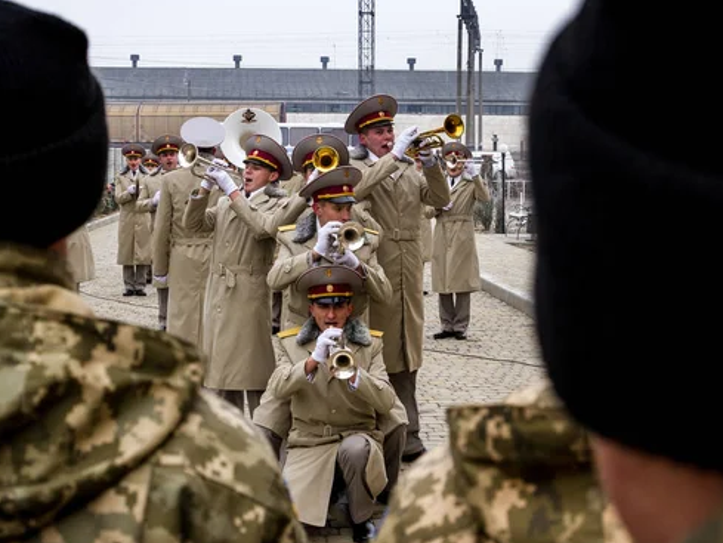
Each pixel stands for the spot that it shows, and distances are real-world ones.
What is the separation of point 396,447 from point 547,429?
15.8 ft

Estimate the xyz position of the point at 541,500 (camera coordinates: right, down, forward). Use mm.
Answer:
(237, 301, 1540)

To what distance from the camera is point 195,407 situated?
74.8 inches

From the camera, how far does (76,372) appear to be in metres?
1.76

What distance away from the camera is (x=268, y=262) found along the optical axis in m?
7.97

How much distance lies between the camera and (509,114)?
69840mm

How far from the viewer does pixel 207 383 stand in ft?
25.5

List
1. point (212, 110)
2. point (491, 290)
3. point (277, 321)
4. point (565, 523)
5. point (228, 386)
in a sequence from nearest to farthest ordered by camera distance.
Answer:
point (565, 523) < point (228, 386) < point (277, 321) < point (491, 290) < point (212, 110)

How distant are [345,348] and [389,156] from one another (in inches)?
84.3

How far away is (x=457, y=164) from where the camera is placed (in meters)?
13.0

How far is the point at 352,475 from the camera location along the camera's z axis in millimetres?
5951

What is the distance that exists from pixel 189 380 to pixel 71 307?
22 centimetres

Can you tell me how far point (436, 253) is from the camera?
1280cm

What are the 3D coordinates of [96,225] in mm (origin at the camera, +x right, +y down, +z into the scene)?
(-6768, -1172, 29889)

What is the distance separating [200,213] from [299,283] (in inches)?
115

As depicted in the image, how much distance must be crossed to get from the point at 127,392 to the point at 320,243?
4.67 m

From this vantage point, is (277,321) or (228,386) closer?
(228,386)

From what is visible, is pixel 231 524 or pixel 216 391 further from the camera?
pixel 216 391

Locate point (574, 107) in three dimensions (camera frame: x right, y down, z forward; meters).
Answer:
(0.20, -0.15, 1.08)

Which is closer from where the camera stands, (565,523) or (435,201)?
(565,523)

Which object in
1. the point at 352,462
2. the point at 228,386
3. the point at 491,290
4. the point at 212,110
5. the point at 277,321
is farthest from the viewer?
the point at 212,110

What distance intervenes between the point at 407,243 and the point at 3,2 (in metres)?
6.10

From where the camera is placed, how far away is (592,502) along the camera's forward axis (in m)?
1.52
